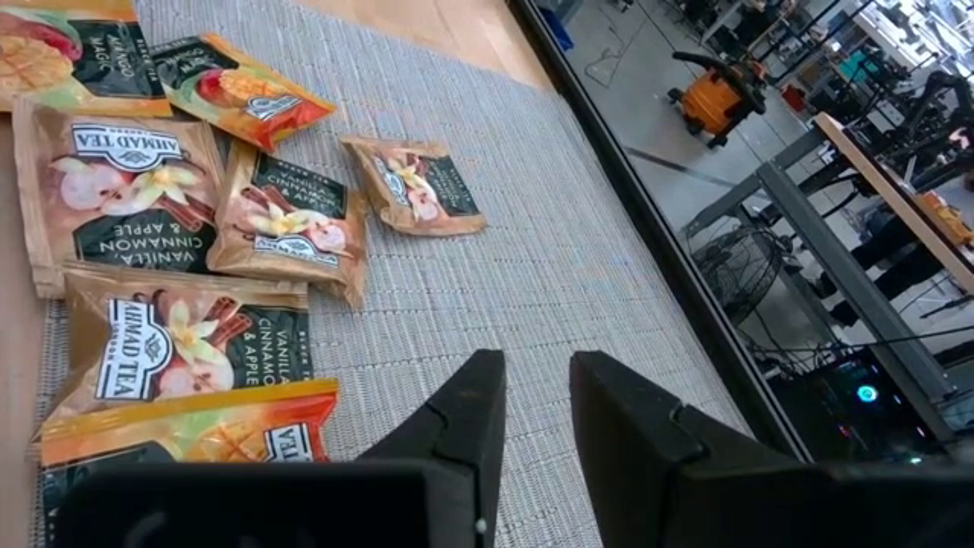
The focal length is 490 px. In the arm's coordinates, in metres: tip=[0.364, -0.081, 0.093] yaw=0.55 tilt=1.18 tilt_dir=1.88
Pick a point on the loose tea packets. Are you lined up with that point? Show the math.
Loose tea packets: pixel (181, 213)
Spot straight below the gripper: (370, 497)
Error right in the image ≈ -0.095 m
Error up in the image ≈ 0.082 m
Image right, in the arm's axes = (cos(yaw), sin(yaw)) = (cos(0.55), sin(0.55)) = (0.853, 0.523)
Image up, in the arm's axes = (-sin(yaw), cos(yaw)) = (-0.523, 0.853)
Move = error right × image right + error up × image up = -0.095 × (0.853, 0.523) + 0.082 × (-0.523, 0.853) = (-0.124, 0.020) m
Goal = tip + move = (0.364, -0.081) + (-0.124, 0.020) = (0.240, -0.061) m
Length of the move = √((-0.124)² + 0.020²) = 0.126 m
Lined up (within 0.02 m)? 0.126 ≥ 0.02, so no
